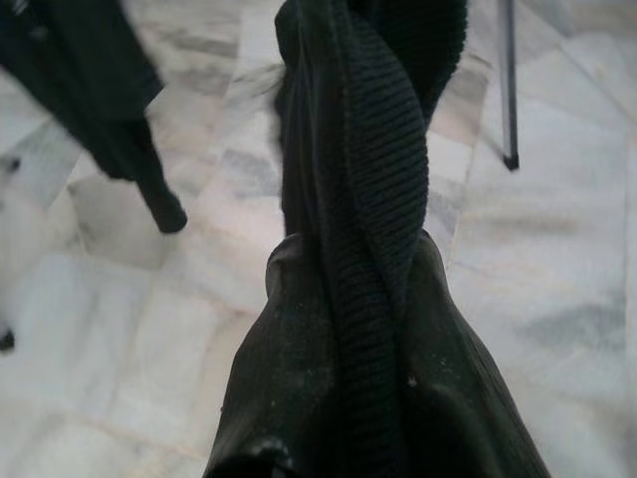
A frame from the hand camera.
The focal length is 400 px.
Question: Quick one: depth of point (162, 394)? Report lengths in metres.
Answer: 0.685 meters

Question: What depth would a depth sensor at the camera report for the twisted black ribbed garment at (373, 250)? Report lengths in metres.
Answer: 0.061 meters

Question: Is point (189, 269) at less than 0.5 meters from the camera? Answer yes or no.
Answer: No

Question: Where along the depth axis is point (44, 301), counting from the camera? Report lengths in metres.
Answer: 0.791 meters

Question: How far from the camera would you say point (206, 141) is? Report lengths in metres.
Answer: 0.914 meters

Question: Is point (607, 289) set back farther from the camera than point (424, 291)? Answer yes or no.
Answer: Yes

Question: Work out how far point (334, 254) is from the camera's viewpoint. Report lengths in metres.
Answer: 0.063 meters

